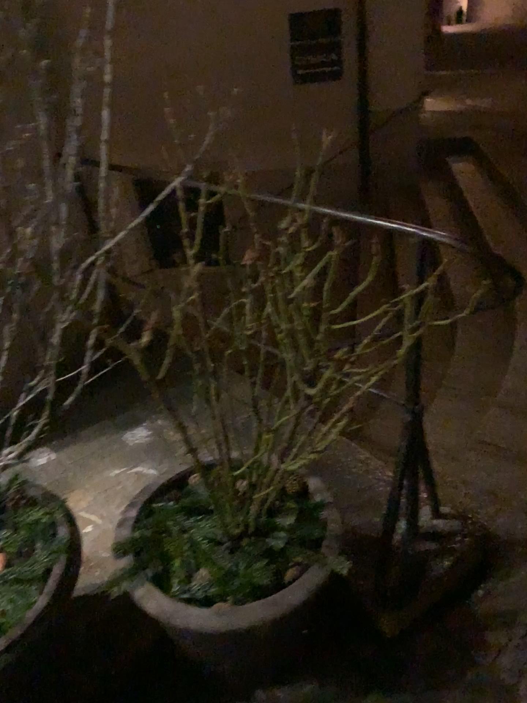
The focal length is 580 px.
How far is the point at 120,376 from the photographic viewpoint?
2.48m

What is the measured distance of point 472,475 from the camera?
7.25 ft

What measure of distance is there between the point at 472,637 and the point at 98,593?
2.99ft

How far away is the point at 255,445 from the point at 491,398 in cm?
181

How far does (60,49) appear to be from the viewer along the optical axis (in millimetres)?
1001

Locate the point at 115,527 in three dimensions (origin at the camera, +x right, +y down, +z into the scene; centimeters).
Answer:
(-43, 54, 172)

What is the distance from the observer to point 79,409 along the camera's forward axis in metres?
2.29

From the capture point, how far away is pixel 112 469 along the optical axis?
2.00 meters

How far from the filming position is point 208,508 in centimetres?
132

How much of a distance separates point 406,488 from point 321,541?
458 mm

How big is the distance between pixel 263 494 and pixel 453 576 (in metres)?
0.68

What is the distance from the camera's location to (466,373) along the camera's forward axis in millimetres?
3096

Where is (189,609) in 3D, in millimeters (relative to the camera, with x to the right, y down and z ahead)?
(-141, 513, 1129)

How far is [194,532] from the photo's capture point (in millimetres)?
1263

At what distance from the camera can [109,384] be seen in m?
2.44

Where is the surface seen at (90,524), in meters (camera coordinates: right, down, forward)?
(-0.44, 0.47, 1.51)
